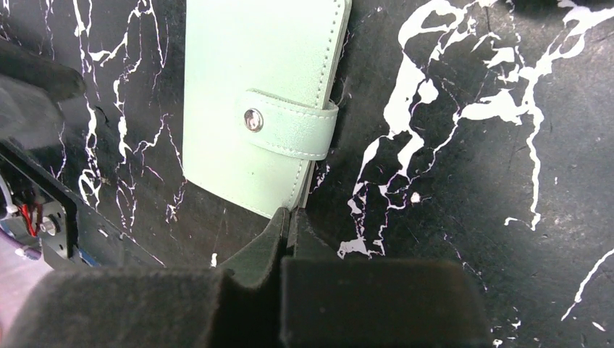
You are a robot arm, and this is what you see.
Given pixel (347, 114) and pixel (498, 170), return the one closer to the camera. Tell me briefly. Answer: Closer: pixel (498, 170)
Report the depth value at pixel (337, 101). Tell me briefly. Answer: Depth: 0.136 meters.
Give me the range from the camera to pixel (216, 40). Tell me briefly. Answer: 0.137 meters, roughly.
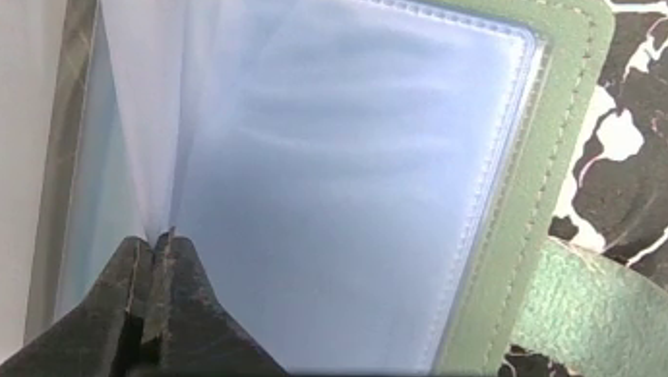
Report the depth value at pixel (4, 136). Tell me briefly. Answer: Depth: 0.157 meters.
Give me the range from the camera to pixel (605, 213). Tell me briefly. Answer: 0.156 meters, roughly.
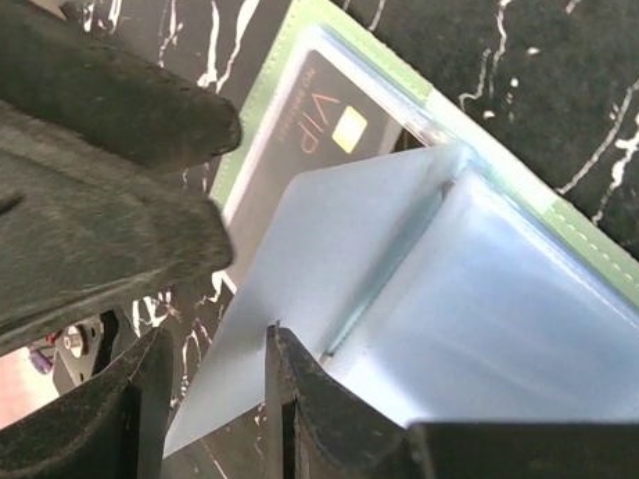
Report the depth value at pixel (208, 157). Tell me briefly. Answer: Depth: 0.166 meters.
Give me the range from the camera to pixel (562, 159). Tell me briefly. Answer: 0.142 meters, roughly.
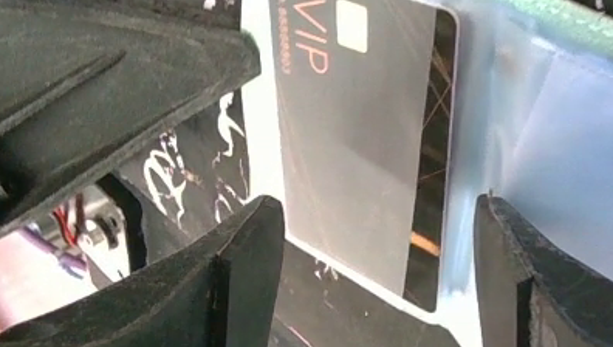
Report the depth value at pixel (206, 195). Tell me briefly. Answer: Depth: 0.268 meters.
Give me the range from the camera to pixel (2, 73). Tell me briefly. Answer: 0.171 meters, roughly.
